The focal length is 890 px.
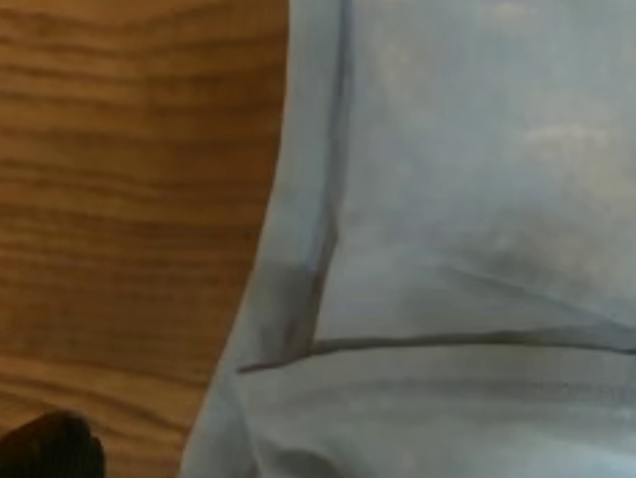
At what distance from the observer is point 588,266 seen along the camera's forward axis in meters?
0.22

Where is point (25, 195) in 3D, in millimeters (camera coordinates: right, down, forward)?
(-71, -12, 244)

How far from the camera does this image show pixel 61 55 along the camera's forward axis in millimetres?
232

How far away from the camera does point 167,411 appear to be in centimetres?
25.1

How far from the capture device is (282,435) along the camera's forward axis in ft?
0.78

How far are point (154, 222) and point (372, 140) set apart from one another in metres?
0.06

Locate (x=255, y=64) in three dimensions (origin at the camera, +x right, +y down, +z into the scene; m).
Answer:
(-0.015, -0.043, 0.223)

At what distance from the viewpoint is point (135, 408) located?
25.3 cm

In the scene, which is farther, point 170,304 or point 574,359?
point 170,304

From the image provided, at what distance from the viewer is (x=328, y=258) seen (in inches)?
9.06

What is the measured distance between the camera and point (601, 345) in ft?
0.72

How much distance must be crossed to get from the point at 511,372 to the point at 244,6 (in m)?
0.11

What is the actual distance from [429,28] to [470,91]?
0.02m

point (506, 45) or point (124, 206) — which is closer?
point (506, 45)

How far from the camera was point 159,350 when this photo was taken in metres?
0.25

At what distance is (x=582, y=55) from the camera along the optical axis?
20.3cm

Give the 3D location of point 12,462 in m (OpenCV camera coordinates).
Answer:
(-0.027, 0.020, 0.091)

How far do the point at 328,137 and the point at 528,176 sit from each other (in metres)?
0.05

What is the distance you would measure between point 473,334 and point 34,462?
149 mm

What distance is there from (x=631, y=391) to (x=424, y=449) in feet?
0.18

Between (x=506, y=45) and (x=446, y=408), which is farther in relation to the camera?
(x=446, y=408)
